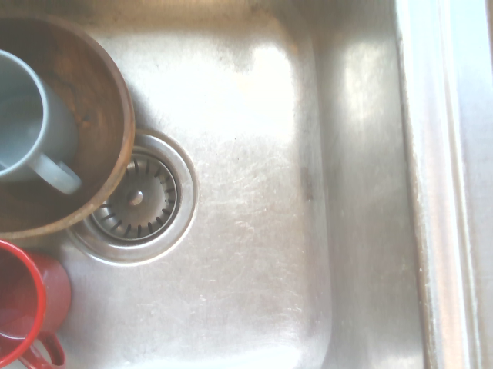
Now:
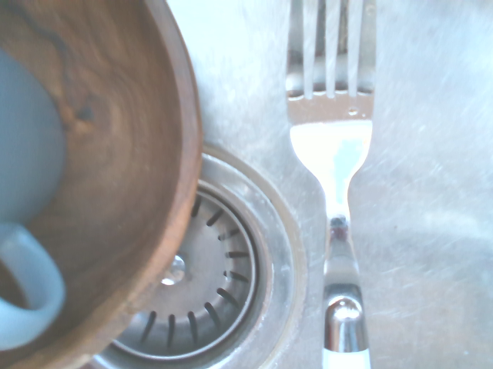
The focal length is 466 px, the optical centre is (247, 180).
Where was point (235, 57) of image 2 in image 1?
[155, 86]
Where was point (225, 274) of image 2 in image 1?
[163, 196]
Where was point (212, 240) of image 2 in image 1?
[155, 179]
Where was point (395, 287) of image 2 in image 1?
[242, 188]
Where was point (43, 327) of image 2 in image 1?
[73, 187]
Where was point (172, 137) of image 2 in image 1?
[123, 119]
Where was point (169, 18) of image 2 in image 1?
[116, 69]
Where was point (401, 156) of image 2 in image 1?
[239, 125]
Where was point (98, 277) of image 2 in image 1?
[96, 187]
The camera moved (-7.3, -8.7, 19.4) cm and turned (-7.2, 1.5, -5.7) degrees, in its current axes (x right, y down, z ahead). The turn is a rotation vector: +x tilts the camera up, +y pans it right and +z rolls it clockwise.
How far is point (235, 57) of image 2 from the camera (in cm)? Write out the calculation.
In image 1: (155, 86)
Lens distortion: small
With the camera's turn undone = (155, 86) rotated by (7.2, -1.5, 5.7) degrees = (152, 13)
Shift in x = 152 − 235 = -83 px
Pixels from centre = 152 − 247 = -95 px
Depth = (focal length × move right − pixels from centre × move ahead) ÷ shift = (466 × (-7.3) − (-95) × 19.4) ÷ (-83) = (-3401.8 − (-1843)) ÷ (-83) = -1558.8 ÷ (-83) = 18.8 cm
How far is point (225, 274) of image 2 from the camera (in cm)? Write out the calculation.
In image 1: (163, 196)
Lens distortion: small
With the camera's turn undone = (163, 196) rotated by (7.2, -1.5, 5.7) degrees = (152, 128)
Shift in y = 128 − 274 = -146 px
Pixels from centre = 128 − 180 = -52 px
Depth = (focal length × move down − pixels from centre × move ahead) ÷ shift = (466 × (-8.7) − (-52) × 19.4) ÷ (-146) = (-4054.2 − (-1008.8)) ÷ (-146) = -3045.4 ÷ (-146) = 20.9 cm
